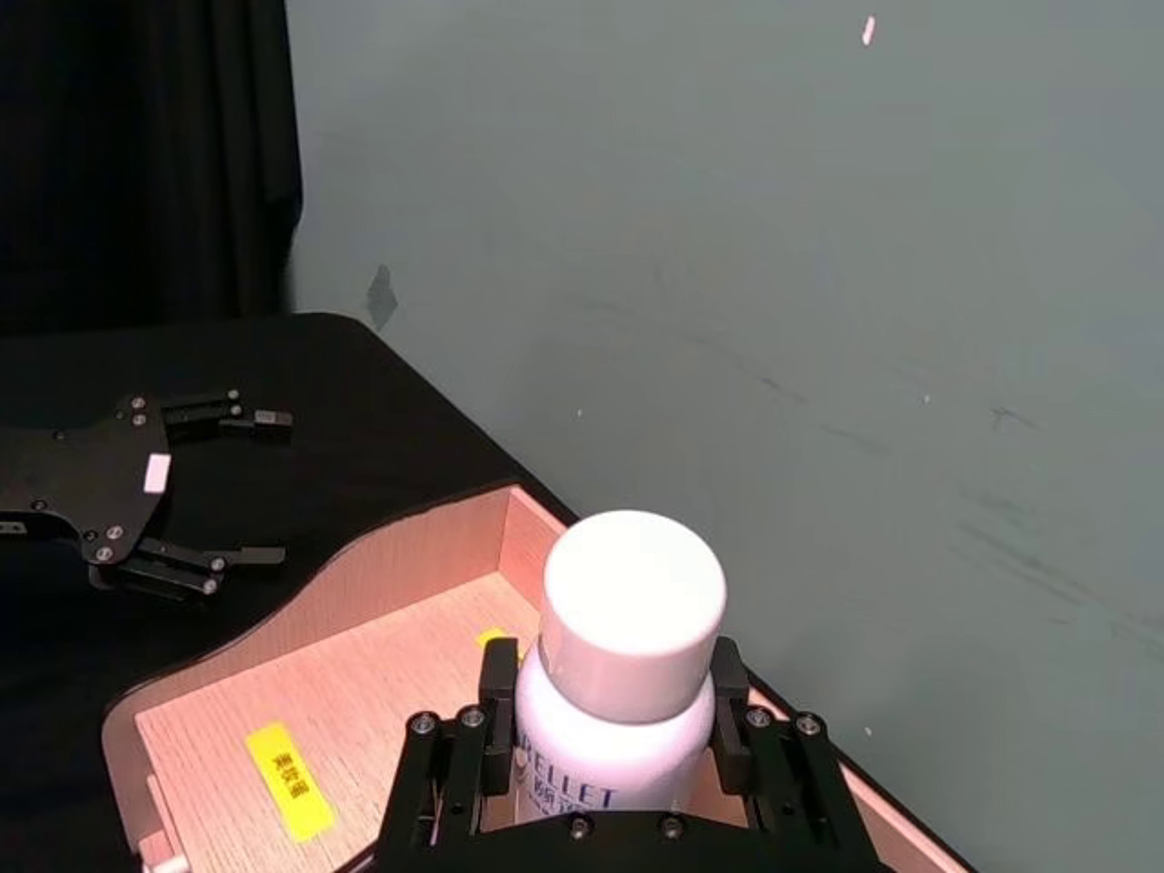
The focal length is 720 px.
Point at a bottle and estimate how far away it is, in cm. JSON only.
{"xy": [615, 695], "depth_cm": 12.8}
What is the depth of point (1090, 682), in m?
0.32
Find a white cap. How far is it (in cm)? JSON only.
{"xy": [637, 592], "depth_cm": 13.3}
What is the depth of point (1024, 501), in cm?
32.7
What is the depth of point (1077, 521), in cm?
31.2
